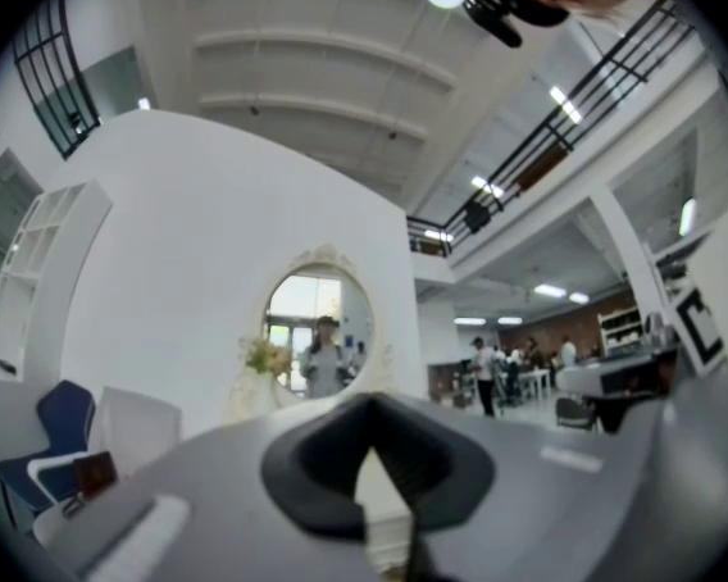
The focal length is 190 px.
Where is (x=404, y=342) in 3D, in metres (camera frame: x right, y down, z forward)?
(0.183, 0.236, 0.846)

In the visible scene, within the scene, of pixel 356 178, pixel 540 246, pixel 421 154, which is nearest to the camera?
pixel 540 246

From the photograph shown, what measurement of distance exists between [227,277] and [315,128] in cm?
464.2

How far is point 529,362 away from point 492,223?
4668mm

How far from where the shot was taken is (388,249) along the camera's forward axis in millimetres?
1014

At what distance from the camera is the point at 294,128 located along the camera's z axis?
11.541ft

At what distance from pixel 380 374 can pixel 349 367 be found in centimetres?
12.9

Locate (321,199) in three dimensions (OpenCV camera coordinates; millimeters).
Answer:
(-235, -505, 995)

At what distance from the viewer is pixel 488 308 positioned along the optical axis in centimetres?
495.5

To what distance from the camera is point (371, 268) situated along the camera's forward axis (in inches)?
36.30

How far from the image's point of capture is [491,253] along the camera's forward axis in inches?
92.12

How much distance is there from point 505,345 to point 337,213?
6924 mm

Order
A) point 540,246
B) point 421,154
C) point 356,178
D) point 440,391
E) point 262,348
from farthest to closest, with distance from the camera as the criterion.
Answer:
point 356,178
point 421,154
point 440,391
point 540,246
point 262,348

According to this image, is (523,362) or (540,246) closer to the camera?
(540,246)

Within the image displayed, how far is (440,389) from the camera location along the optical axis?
3459mm

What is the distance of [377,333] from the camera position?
2.616 ft

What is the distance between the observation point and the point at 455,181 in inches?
181.84

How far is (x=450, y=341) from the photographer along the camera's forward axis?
3998mm

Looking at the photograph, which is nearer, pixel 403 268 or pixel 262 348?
pixel 262 348

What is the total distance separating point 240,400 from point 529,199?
2992mm

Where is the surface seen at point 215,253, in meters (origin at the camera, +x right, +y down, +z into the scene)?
(-0.652, -0.172, 0.727)

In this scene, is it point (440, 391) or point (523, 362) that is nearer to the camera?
point (440, 391)

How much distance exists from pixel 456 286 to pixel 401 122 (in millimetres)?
3834
